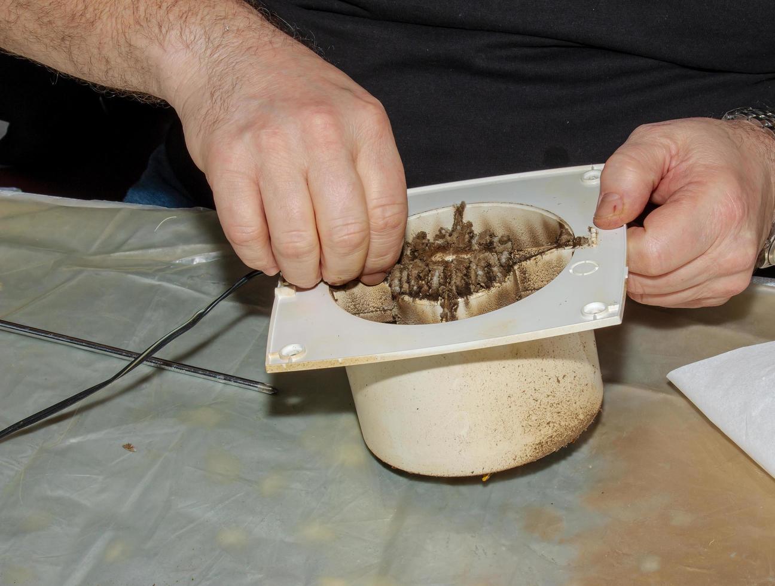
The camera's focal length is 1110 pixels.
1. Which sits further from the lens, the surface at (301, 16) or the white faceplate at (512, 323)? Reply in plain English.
The surface at (301, 16), it's more distant.
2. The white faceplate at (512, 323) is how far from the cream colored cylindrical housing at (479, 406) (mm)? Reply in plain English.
Straight line: 44 millimetres.
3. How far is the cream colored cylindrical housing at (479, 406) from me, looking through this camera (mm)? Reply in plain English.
Close to 448 millimetres.
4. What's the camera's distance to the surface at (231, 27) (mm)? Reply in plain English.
Depth: 504 millimetres.
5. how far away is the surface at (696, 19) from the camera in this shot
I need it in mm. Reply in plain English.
Maybe 555 millimetres.
